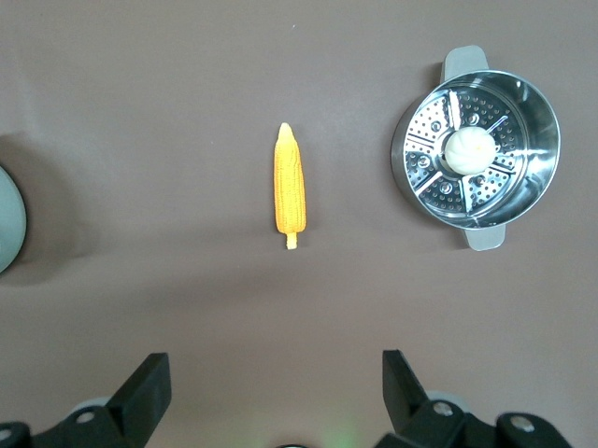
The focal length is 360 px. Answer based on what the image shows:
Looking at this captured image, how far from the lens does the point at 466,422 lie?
3.91 inches

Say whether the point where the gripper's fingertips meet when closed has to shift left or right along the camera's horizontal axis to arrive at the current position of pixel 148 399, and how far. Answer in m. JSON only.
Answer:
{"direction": "left", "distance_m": 0.044}

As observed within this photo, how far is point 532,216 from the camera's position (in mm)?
627

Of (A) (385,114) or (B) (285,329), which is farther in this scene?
(B) (285,329)

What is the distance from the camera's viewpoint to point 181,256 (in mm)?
642

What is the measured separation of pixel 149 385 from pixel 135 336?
0.61 m

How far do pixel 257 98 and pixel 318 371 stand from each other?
1.649 ft

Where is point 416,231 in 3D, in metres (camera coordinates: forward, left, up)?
(0.633, -0.201, -0.010)

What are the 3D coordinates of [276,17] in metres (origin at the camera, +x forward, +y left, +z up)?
(0.577, 0.041, 0.335)

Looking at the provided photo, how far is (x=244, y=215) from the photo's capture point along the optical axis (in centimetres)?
62.9

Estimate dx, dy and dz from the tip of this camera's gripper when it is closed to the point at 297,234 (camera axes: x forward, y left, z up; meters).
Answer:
(0.471, -0.004, 0.044)

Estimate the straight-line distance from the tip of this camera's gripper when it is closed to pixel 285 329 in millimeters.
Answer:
516

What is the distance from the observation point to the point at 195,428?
0.70m

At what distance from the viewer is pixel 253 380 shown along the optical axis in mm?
679

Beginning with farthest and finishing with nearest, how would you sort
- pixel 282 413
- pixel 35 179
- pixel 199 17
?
1. pixel 282 413
2. pixel 35 179
3. pixel 199 17

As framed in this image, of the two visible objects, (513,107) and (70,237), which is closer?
(513,107)

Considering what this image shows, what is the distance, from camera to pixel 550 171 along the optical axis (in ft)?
1.82

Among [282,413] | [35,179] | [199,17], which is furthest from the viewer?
[282,413]

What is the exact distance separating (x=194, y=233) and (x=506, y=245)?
0.55 meters

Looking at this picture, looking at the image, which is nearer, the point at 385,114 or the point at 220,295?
the point at 385,114

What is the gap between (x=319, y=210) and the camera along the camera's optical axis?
0.63 metres

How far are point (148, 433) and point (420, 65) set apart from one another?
62.2 centimetres

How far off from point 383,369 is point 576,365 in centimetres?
73.6

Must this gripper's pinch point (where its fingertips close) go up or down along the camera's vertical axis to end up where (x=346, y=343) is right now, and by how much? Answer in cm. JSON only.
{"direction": "down", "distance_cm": 15.7}

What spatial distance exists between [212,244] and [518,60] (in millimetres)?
596

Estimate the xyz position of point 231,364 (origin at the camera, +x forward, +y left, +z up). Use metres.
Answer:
(0.674, 0.131, -0.260)

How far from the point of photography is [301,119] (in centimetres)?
60.3
